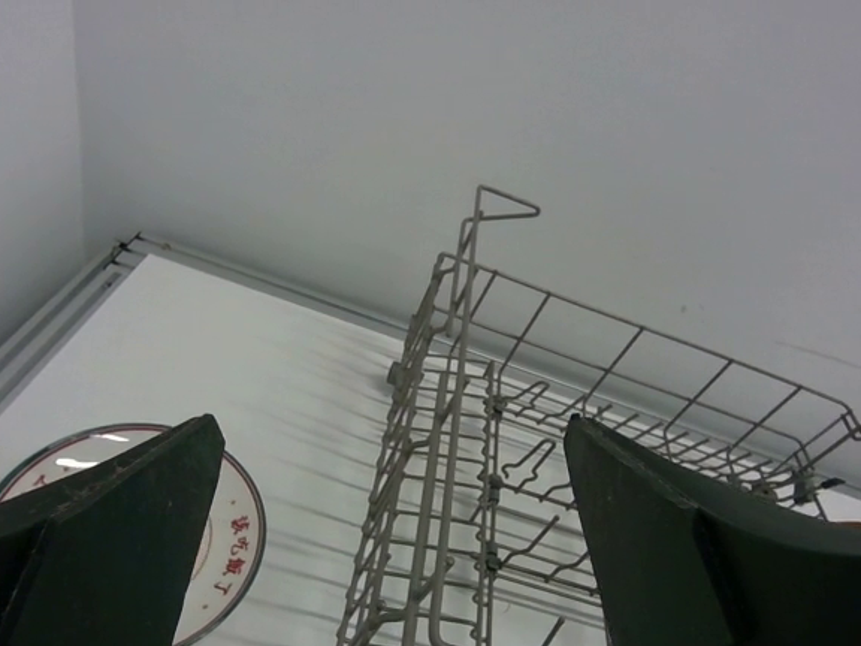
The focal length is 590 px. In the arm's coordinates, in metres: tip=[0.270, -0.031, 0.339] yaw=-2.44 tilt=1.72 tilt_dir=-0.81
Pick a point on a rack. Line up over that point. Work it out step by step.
Rack: pixel (473, 619)
Where the gripper would land: below the image
Offset right in the image ≈ 0.175 m
Offset up in the image ≈ 0.126 m
Image right, in the arm's axes = (cos(yaw), sin(yaw)) = (cos(-2.44), sin(-2.44)) = (-0.764, -0.645)
Image up, in the arm's axes = (-sin(yaw), cos(yaw)) = (0.645, -0.764)
Move = offset right · image right + offset up · image up = 0.175 · (-0.764, -0.645) + 0.126 · (0.645, -0.764) = (-0.052, -0.209) m
Target = tip + move = (0.270, -0.031) + (-0.052, -0.209) = (0.218, -0.240) m
Length of the move = √((-0.052)² + (-0.209)²) = 0.215 m
Already lined up (within 0.02 m)? 0.215 ≥ 0.02, so no
